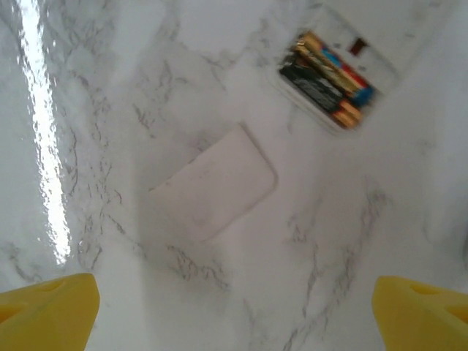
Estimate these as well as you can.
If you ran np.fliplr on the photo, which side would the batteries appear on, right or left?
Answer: left
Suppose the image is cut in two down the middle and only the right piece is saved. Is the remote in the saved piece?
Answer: yes
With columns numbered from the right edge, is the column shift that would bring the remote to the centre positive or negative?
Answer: positive
